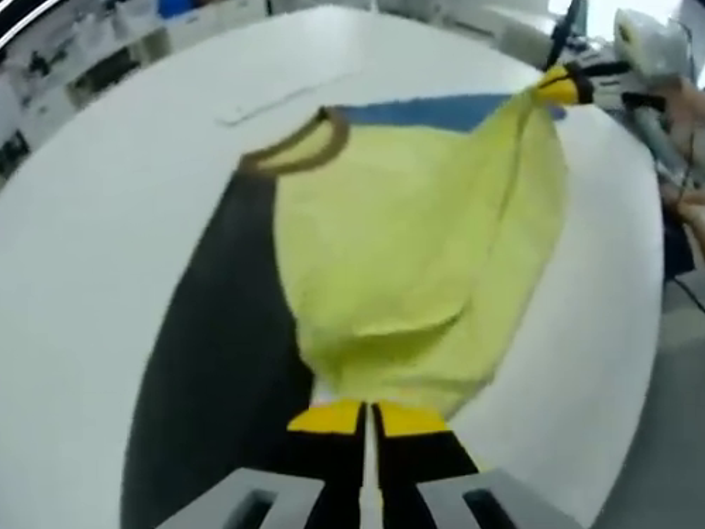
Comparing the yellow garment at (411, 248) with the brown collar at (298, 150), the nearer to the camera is the yellow garment.
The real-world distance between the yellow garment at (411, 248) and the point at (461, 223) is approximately 5.8 centimeters.
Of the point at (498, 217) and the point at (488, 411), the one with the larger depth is the point at (498, 217).
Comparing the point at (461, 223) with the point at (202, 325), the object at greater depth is the point at (461, 223).
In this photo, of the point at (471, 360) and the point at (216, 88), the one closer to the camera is the point at (471, 360).
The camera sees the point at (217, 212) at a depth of 25.6 centimeters.
